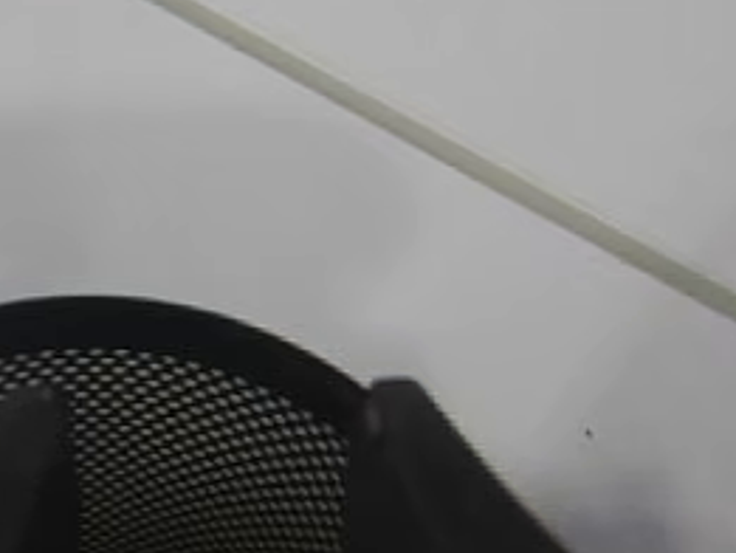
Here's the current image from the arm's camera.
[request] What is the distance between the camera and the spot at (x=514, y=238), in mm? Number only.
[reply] 277
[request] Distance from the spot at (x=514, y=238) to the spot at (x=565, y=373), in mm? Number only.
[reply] 29
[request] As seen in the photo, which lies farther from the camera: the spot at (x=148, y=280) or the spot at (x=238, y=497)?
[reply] spot at (x=148, y=280)
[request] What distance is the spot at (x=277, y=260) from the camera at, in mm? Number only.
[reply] 266
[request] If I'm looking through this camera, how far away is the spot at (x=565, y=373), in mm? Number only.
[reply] 264
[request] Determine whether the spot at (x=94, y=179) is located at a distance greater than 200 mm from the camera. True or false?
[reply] true
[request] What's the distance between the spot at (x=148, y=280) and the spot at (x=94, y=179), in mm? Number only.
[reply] 25
